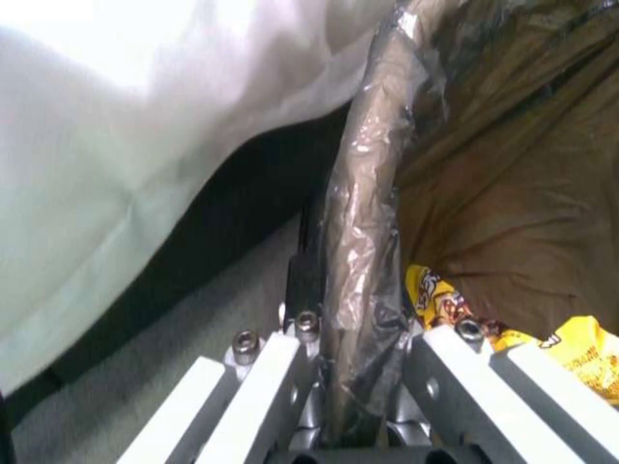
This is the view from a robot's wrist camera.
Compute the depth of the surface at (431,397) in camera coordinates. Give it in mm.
Around 85 mm
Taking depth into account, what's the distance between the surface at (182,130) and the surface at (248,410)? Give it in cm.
Around 7.0 cm
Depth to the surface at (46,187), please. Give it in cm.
Around 8.0 cm
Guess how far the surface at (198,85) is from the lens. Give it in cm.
Around 10.3 cm
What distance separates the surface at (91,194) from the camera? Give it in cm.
Around 9.2 cm
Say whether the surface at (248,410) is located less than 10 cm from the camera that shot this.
Yes
